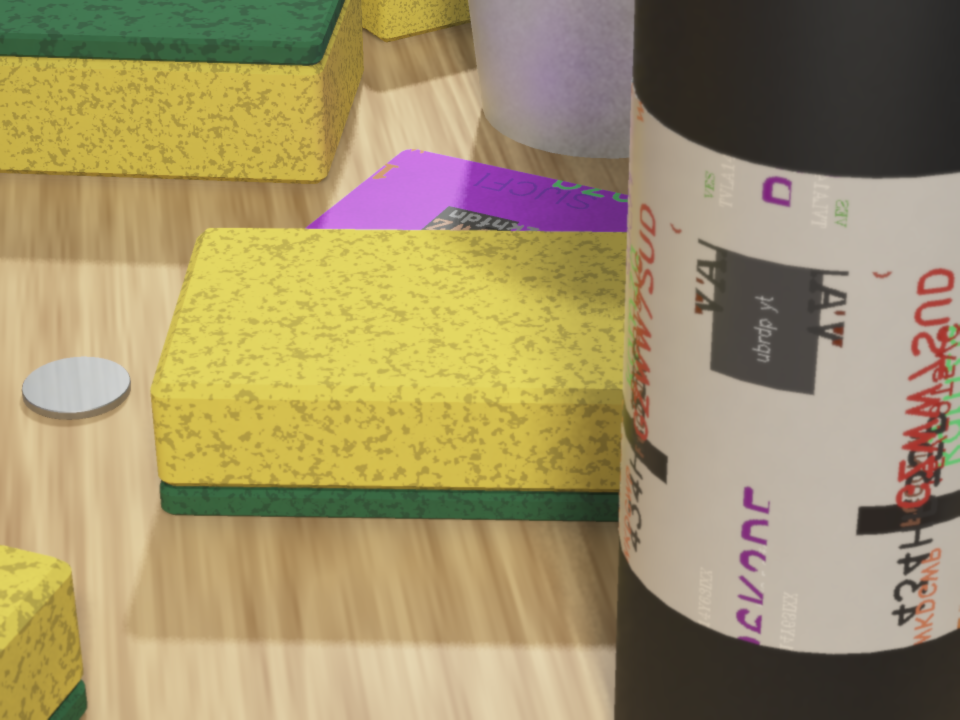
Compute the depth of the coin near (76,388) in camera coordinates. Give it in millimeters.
I'd estimate 465 millimetres.
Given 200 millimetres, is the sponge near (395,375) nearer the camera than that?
no
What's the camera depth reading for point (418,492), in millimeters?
It's roughly 425 millimetres from the lens.
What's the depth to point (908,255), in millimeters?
About 295 millimetres from the camera.
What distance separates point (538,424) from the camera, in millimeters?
The camera is 415 millimetres from point (538,424).
